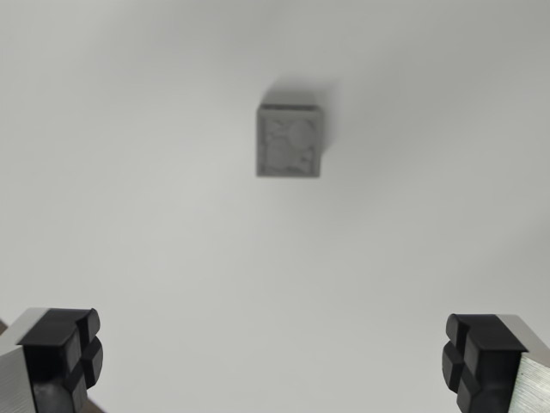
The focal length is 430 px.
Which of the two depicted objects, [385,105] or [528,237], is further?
[528,237]

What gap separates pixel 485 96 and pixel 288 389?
360 mm

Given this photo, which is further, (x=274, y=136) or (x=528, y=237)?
(x=528, y=237)

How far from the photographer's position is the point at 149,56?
380 mm

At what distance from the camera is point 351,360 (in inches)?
18.63

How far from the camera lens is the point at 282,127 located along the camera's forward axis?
0.351 m

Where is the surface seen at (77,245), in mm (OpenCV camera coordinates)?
(-204, 38, 437)

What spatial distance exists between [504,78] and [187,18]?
27.7cm

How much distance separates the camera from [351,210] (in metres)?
0.421

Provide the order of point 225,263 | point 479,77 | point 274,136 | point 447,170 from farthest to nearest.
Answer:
point 225,263, point 447,170, point 479,77, point 274,136

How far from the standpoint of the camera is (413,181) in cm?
41.1

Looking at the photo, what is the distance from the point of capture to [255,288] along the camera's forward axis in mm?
448

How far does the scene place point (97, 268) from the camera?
44.4 centimetres

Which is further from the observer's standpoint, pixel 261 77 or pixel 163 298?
pixel 163 298

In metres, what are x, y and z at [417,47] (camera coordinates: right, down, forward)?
(0.116, -0.137, 0.375)

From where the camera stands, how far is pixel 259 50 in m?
0.378

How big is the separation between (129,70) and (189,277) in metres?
0.205

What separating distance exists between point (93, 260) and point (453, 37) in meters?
0.396

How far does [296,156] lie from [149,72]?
15.2 centimetres

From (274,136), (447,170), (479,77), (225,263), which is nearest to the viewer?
(274,136)

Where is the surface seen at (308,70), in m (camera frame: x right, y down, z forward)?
(0.023, -0.120, 0.382)

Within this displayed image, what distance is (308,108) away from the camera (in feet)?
1.279

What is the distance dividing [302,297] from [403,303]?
10.5cm
